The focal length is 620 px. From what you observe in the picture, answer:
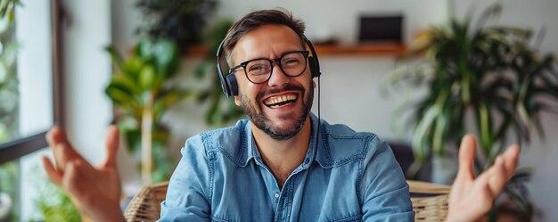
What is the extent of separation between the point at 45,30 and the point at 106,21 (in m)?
0.34

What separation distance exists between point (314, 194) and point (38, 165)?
1.84 metres

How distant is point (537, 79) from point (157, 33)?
1926 millimetres

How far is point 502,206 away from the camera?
2.82 metres

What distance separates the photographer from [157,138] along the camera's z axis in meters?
3.33

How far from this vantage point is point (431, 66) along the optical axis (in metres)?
2.67

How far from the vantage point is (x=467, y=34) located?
2.66 metres

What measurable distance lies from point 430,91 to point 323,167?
1.51 m

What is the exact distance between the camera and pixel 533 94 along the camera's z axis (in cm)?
261

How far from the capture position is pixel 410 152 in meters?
3.00

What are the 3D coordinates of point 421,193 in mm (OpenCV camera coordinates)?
(415, 242, 1797)

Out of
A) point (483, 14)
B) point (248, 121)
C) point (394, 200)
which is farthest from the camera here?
point (483, 14)

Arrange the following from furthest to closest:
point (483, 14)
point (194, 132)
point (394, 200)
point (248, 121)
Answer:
point (194, 132) > point (483, 14) > point (248, 121) > point (394, 200)

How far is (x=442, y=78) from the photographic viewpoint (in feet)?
8.55

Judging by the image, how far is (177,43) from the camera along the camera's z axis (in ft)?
10.8

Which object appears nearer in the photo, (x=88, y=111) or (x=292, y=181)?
(x=292, y=181)

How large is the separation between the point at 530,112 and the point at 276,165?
5.18 ft

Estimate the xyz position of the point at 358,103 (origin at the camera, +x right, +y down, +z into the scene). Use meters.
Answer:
(0.44, -0.04, 3.36)

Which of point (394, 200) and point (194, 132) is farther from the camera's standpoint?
point (194, 132)

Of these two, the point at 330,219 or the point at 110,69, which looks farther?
the point at 110,69

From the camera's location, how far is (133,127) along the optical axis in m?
3.27

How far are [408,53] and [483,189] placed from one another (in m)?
1.99

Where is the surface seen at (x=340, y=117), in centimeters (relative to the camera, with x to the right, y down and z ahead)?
(34, 3, 339)
